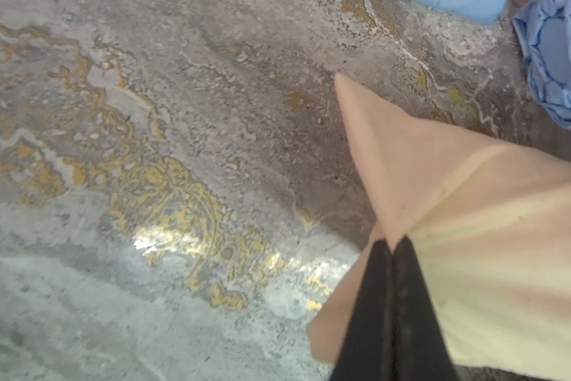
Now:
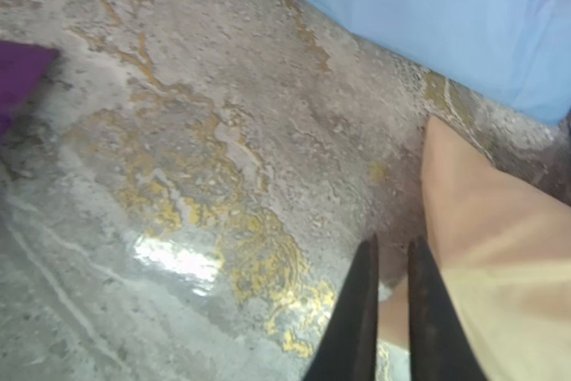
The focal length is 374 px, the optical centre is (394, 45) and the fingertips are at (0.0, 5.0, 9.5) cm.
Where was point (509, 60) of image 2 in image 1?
out of view
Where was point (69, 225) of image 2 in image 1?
out of view
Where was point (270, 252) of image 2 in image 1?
[180, 204]
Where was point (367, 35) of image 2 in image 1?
out of view
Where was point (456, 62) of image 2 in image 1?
out of view
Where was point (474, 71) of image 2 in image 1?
out of view
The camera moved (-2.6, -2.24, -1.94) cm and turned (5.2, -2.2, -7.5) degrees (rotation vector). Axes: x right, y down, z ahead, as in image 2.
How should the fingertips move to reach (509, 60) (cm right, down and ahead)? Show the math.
Match in image 1: out of view, so can't triangulate
Depth ≈ 15.1 cm
Right of the camera = (x - centre x) * depth / focal length = (509 - 394) * 15.1 / 374 = 4.6 cm
Down from the camera = (y - centre y) * depth / focal length = (60 - 45) * 15.1 / 374 = 0.6 cm
From the fingertips = (right, down, depth) - fingertips = (4.6, 0.6, 15.1) - (0.0, 5.0, 9.5) = (4.6, -4.4, 5.6) cm
Between the fingers? no
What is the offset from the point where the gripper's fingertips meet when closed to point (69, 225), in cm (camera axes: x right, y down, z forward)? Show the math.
Match in image 1: out of view, so can't triangulate
Depth ≈ 12.8 cm
Right of the camera ≈ -11.2 cm
Down from the camera ≈ 5.8 cm
From the fingertips = (right, down, depth) - fingertips = (-11.2, 5.8, 12.8) - (0.0, 5.0, 9.5) = (-11.2, 0.8, 3.3) cm
Between the fingers? no
